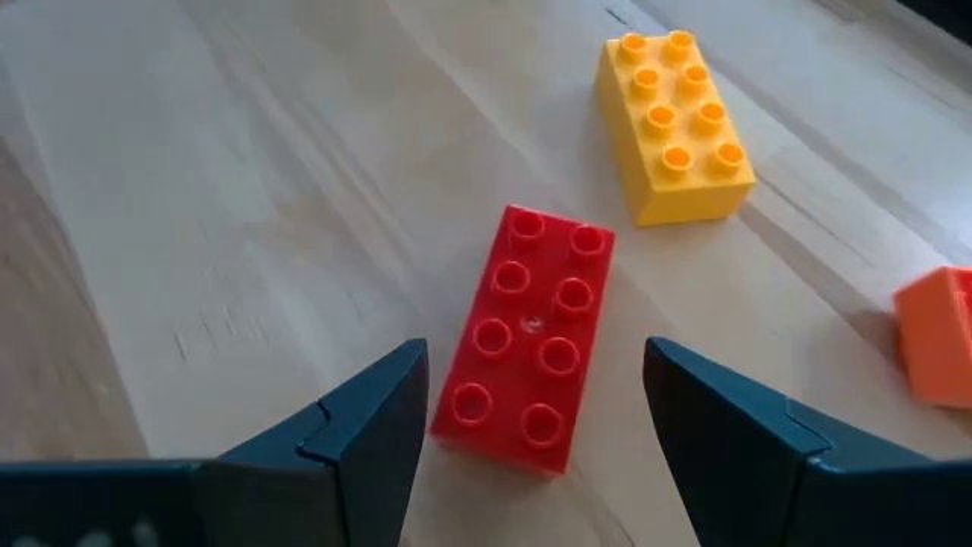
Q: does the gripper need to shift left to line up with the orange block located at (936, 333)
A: Nope
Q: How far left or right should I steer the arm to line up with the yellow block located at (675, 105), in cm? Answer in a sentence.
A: Laterally, the yellow block located at (675, 105) lies away from the gripper tips by 4.6 cm to the right.
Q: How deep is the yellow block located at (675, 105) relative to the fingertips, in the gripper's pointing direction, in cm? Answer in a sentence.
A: The yellow block located at (675, 105) lies ahead of the gripper tips, along the gripper axis, by 6.8 cm.
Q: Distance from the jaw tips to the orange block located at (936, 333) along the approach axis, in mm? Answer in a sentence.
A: Measured along the approach axis, the fingertips are short of the orange block located at (936, 333) by 18 mm.
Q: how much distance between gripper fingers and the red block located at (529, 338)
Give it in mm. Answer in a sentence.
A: Distance from the claw tips to the red block located at (529, 338) is estimated at 11 mm.
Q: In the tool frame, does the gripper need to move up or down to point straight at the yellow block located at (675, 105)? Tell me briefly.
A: The gripper should go up.
